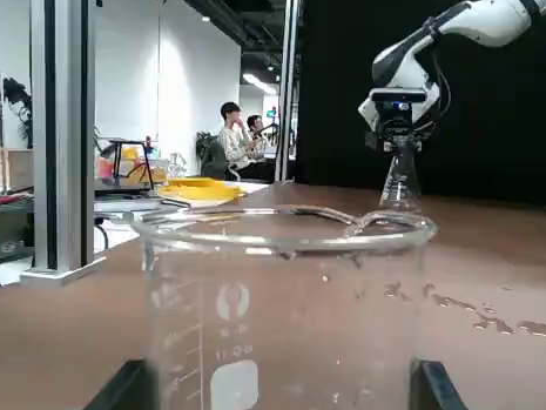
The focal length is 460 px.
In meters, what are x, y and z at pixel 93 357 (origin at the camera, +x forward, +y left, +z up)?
(0.300, 0.116, -0.099)

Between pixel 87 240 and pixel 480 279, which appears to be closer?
pixel 87 240

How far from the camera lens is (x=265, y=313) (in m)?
0.13

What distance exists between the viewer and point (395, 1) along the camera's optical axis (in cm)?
148.0

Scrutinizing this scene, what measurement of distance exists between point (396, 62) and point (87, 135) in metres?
0.59

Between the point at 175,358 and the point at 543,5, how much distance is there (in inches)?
36.24

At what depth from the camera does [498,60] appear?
143.1 cm

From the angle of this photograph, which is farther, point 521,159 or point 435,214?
point 521,159

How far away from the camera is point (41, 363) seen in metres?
0.29

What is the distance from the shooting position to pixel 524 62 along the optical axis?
1415mm

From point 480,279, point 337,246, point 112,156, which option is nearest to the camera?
point 337,246

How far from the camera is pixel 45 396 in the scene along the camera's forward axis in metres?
0.25

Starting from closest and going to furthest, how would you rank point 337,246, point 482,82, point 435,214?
point 337,246
point 435,214
point 482,82

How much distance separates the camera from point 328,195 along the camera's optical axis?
129.4 cm

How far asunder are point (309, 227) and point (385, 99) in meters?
0.63

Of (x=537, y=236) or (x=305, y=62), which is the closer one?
(x=537, y=236)

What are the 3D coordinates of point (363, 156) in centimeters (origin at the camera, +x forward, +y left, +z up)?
(156.3, -31.4, 16.6)

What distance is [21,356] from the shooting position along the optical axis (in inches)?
11.68

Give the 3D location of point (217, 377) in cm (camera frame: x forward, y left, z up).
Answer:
(13.1, 1.6, -5.0)

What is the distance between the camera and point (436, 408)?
0.11m

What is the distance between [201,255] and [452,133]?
151.6 cm

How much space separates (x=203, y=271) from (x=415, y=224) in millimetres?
77

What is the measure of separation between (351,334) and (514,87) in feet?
5.12
